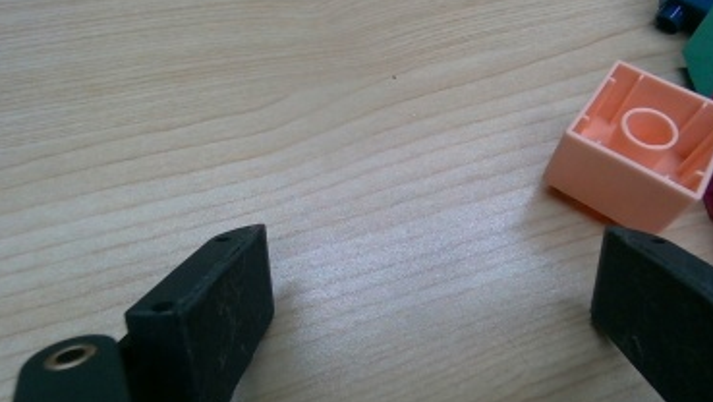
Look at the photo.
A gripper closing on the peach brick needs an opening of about 3.1 cm.
